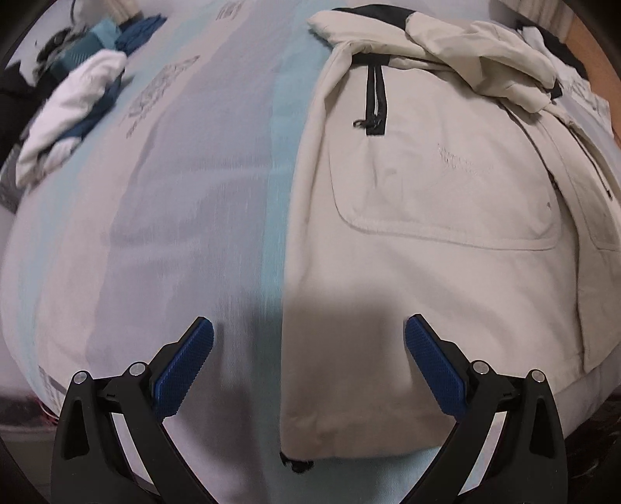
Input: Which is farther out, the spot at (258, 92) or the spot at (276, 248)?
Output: the spot at (258, 92)
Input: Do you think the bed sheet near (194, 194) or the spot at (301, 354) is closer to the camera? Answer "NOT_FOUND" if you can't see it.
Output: the spot at (301, 354)
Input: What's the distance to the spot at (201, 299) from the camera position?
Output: approximately 13.0 cm
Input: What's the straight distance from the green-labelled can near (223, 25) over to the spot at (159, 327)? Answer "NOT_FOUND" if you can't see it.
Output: NOT_FOUND
